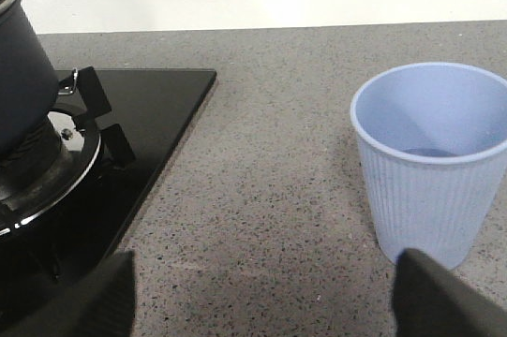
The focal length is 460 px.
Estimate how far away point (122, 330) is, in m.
0.103
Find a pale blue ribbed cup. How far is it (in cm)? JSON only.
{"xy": [439, 125], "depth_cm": 27.4}
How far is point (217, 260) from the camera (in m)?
0.314
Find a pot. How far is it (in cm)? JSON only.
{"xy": [11, 79], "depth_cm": 31.9}
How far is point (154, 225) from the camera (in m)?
0.349
